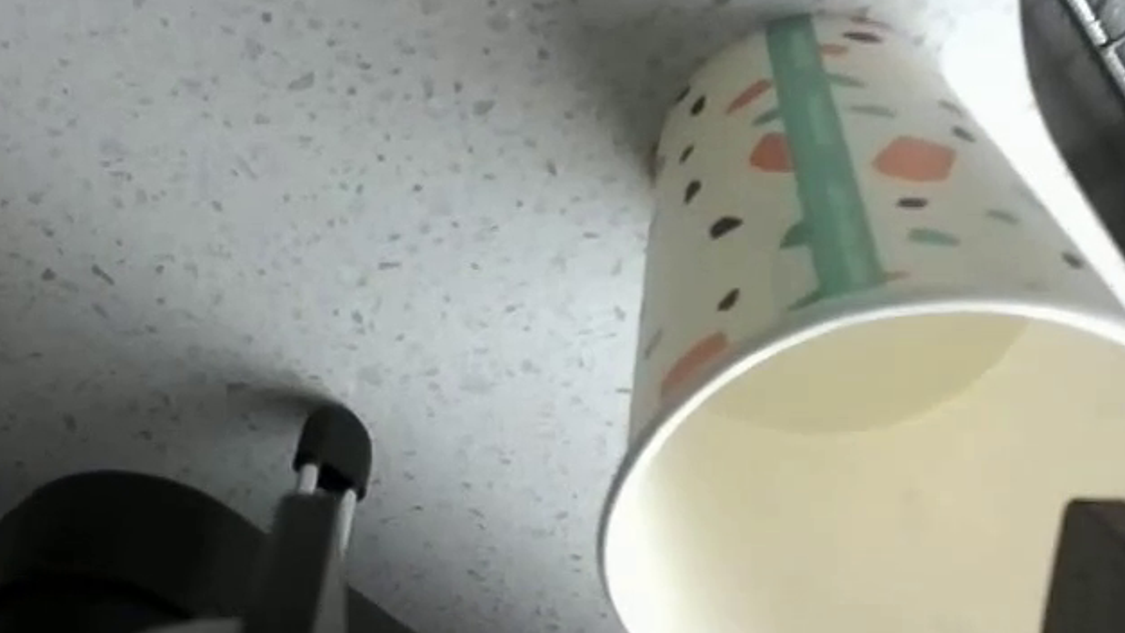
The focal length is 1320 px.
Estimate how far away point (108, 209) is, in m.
0.29
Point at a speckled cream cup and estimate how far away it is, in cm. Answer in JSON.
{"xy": [903, 376], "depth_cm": 24.3}
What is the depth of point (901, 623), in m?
0.22
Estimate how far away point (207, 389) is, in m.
0.32
